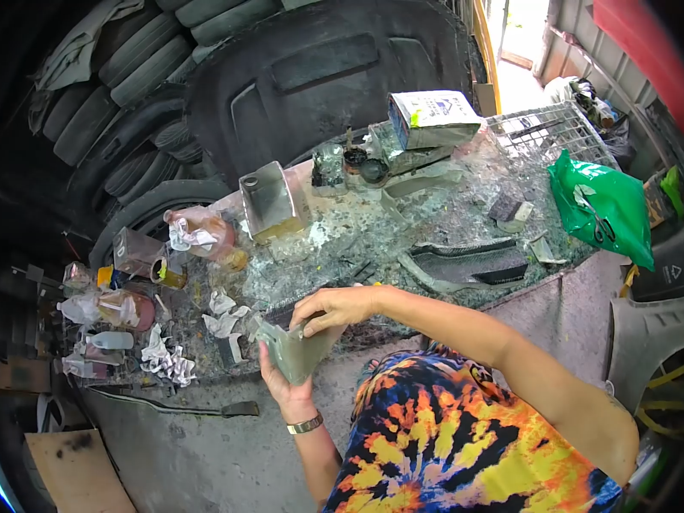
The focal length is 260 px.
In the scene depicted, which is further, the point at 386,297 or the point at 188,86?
the point at 188,86

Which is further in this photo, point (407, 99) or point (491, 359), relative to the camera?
point (407, 99)

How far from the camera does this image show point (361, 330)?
0.714 meters

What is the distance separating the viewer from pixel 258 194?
92.8cm

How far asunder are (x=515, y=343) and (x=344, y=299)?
0.251 metres

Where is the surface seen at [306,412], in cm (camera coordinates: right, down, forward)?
(-5.5, 25.1, 36.5)

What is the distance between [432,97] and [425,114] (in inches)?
3.75

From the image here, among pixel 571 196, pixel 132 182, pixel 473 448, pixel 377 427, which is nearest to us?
pixel 473 448

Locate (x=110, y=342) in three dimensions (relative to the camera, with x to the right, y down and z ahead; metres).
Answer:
(-1.056, 0.391, 0.798)

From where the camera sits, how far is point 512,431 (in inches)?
6.50

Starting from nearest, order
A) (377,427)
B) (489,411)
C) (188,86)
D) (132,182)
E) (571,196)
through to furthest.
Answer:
1. (489,411)
2. (377,427)
3. (571,196)
4. (188,86)
5. (132,182)

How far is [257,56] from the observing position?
3.354 feet

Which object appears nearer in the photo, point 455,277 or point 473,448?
point 473,448

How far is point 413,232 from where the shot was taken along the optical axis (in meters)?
0.769

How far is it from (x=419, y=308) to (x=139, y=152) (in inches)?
82.49

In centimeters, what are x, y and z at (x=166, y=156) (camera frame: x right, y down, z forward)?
(-141.0, -82.6, 166.4)

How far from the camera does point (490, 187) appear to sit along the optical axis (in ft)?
2.408

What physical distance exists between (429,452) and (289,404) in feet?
0.776

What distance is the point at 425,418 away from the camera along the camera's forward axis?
26.9 centimetres

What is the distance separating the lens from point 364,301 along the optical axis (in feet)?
1.186

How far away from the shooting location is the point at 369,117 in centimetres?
147.3

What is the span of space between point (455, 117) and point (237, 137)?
1.241 meters

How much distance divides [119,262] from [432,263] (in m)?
1.115
